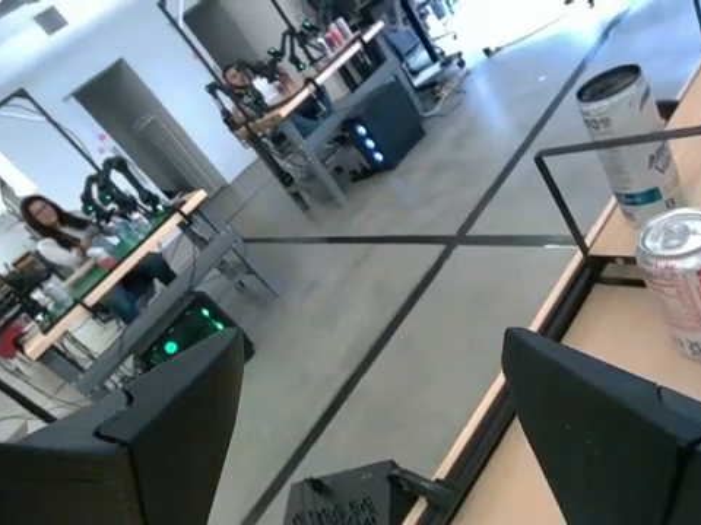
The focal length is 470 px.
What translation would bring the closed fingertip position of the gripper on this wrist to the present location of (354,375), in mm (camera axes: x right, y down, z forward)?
(8, 460, 1894)

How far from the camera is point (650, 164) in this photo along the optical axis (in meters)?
0.47

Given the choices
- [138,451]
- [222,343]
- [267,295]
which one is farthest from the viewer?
[267,295]

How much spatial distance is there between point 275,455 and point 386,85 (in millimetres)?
2591

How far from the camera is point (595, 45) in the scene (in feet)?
10.24

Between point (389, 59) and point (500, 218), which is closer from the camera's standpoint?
point (500, 218)

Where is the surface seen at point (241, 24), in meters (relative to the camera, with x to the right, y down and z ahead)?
(-0.956, -2.092, 4.101)

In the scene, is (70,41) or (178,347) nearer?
(178,347)

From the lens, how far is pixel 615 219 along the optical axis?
0.57 meters

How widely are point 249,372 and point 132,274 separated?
0.86m

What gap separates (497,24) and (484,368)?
334.1 cm

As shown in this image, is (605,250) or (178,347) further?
(178,347)

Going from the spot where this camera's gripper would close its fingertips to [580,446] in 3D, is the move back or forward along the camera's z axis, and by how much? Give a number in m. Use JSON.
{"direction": "back", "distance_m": 0.030}

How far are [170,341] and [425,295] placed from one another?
1.38m

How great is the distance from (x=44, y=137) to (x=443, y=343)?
3.42m

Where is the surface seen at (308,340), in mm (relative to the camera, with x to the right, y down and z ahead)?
(-218, 405, 2441)

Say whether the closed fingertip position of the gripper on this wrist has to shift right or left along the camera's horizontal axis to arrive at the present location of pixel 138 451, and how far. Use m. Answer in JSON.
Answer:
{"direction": "left", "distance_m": 0.032}

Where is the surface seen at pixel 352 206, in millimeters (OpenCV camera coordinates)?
(12, -423, 3583)

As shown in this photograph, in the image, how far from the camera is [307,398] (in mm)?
2067

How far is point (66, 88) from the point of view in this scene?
417.4 cm

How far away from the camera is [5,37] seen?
12.706 ft

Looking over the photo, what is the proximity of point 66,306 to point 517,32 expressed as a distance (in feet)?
12.54

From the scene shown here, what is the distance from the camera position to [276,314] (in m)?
2.88

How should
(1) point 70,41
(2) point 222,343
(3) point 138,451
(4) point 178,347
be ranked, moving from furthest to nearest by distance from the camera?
(1) point 70,41 → (4) point 178,347 → (2) point 222,343 → (3) point 138,451

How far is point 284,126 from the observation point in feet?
10.20

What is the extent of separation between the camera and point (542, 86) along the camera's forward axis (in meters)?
3.19

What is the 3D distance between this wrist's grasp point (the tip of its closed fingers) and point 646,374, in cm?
47.5
